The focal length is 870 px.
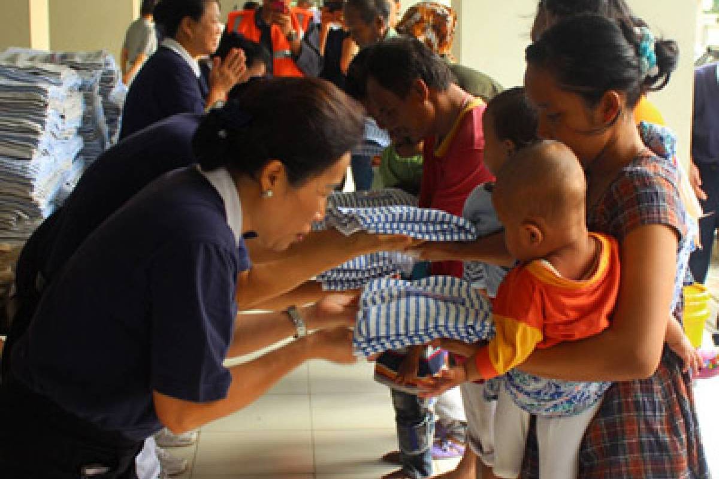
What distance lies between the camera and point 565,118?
165 cm

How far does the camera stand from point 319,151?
4.99 ft

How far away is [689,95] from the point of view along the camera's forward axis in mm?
4410

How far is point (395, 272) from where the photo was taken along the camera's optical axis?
2.38 meters

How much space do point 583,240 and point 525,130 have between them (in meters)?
0.58

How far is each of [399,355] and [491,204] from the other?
0.57m

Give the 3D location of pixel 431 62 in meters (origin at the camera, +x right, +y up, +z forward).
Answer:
(0.20, 0.50, 2.45)

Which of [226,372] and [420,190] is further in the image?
[420,190]

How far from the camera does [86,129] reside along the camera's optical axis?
392 centimetres

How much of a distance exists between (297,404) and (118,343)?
250 cm

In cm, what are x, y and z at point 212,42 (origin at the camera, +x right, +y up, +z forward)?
(-66, 88, 388)

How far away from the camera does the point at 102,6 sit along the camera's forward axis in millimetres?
8820

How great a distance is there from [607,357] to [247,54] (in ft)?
9.47

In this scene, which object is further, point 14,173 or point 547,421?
point 14,173

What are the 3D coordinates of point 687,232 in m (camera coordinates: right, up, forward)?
(0.63, 0.01, 1.66)

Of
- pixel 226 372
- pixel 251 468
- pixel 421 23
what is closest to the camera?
pixel 226 372

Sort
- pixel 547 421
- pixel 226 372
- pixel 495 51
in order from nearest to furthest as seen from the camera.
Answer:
pixel 226 372
pixel 547 421
pixel 495 51

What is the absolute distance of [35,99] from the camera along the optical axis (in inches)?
124

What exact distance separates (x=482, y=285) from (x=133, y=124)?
187 cm

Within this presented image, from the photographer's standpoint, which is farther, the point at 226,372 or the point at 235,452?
the point at 235,452

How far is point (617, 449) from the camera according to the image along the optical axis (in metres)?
1.67

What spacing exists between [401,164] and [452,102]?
418 millimetres

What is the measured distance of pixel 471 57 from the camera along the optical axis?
5234 millimetres
